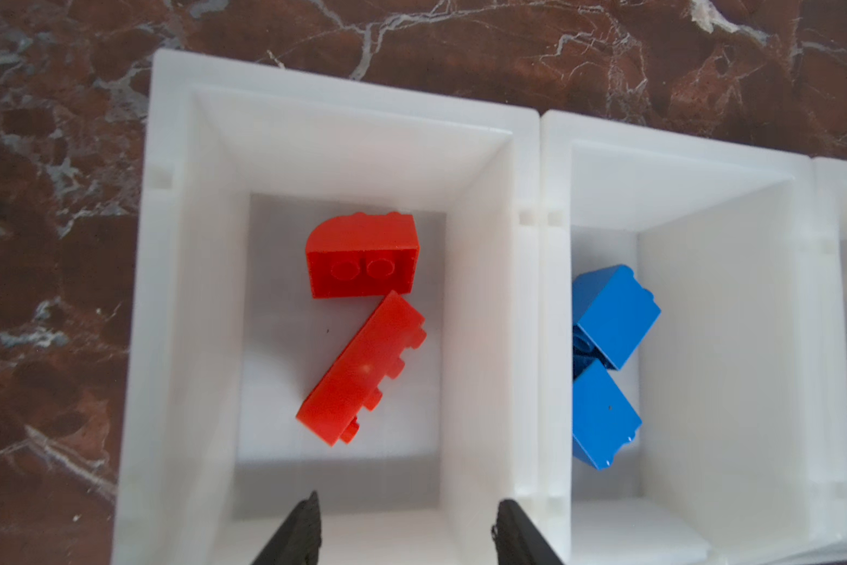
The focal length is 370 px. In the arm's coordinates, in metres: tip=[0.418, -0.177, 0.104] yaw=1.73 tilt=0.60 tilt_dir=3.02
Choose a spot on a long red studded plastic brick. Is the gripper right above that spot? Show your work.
Long red studded plastic brick: at (346, 389)
Spot straight below the gripper: (369, 441)
Gap right in the picture ≈ -0.013 m
Gap up in the picture ≈ 0.026 m
Picture right, in the arm's axes = (cos(yaw), sin(yaw)) = (cos(1.73), sin(1.73)) = (-0.159, 0.987)
Picture up, in the arm's axes = (-sin(yaw), cos(yaw)) = (-0.987, -0.159)
Move = gap right × picture right + gap up × picture up = -0.013 × (-0.159, 0.987) + 0.026 × (-0.987, -0.159) = (-0.024, -0.017) m
Goal = tip + move = (0.418, -0.177) + (-0.024, -0.017) = (0.394, -0.194) m
Length of the move = √((-0.024)² + (-0.017)²) = 0.029 m
Lined up (within 0.02 m)? 0.029 ≥ 0.02, so no
